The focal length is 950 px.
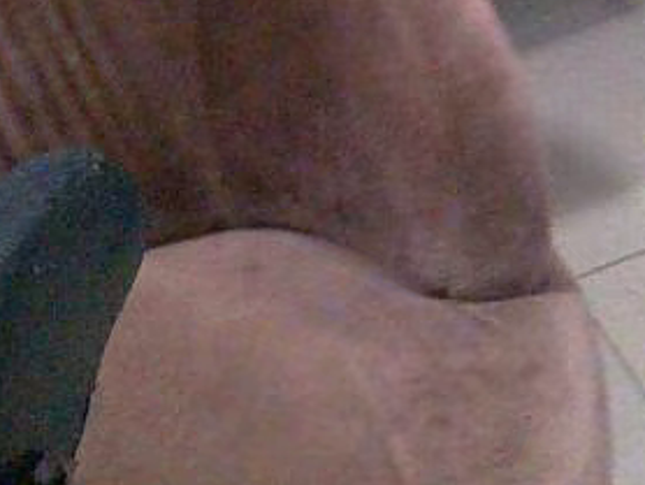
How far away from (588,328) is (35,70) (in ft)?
1.699

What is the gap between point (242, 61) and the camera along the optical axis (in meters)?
0.780

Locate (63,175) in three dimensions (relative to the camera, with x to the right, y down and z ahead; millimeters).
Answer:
(-24, -6, 88)

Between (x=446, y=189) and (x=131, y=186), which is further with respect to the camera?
(x=446, y=189)

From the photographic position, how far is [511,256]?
71.8cm

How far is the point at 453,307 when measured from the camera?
2.499 feet

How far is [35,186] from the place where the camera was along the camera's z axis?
0.279 ft

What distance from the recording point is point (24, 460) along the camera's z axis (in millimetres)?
76

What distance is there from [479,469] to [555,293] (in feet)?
0.602

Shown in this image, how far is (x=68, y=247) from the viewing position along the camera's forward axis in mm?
83

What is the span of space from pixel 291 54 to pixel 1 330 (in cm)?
68.1

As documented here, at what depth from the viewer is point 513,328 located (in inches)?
29.03

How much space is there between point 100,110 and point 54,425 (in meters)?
0.788

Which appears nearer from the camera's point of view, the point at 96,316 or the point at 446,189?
the point at 96,316

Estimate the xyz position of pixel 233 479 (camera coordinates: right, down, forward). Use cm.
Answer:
(-6.0, 15.9, 66.8)

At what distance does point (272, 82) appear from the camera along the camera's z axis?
2.500 ft

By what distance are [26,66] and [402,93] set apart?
35.9 centimetres

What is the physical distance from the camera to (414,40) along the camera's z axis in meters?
0.656

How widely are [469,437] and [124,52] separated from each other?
43.4 centimetres

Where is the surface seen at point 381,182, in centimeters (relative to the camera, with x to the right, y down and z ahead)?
(4.5, -4.7, 71.7)
